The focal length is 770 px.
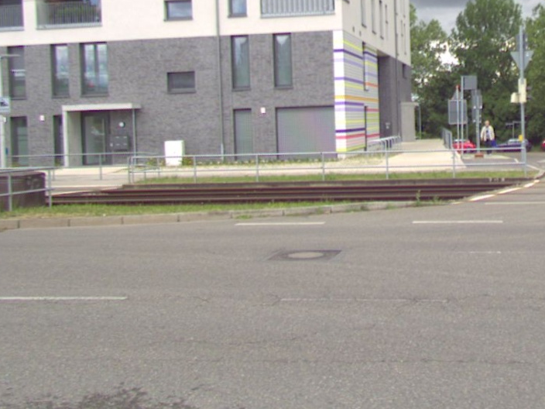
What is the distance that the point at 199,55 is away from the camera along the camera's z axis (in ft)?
121

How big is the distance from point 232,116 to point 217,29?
13.3ft

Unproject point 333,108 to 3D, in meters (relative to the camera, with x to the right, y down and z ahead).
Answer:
(2.83, -4.29, 35.56)

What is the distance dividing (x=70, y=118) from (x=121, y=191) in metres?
15.8

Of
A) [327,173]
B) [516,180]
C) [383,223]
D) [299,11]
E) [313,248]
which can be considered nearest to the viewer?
[313,248]

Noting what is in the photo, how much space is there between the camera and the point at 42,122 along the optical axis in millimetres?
39564

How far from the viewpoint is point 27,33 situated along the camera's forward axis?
39244 millimetres

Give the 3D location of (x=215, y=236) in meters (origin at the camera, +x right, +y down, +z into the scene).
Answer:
(-0.78, 0.43, 11.53)

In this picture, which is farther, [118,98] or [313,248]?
[118,98]

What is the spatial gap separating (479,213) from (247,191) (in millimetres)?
9599

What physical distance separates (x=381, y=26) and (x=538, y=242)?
40216 millimetres

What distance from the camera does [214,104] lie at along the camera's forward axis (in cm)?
3707

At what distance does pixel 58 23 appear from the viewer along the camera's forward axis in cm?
3895

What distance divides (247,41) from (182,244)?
87.3 feet

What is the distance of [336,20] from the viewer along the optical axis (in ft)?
115

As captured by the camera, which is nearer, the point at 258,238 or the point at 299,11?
the point at 258,238

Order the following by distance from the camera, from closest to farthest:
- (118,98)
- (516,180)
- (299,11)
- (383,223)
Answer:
(383,223)
(516,180)
(299,11)
(118,98)

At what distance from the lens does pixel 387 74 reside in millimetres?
50755

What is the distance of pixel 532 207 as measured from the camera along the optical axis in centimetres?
1371

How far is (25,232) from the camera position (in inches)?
531

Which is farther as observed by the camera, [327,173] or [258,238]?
[327,173]

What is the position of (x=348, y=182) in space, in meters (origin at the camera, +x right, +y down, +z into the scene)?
(2.27, -0.62, 22.76)

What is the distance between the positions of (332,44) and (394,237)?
26.0 metres
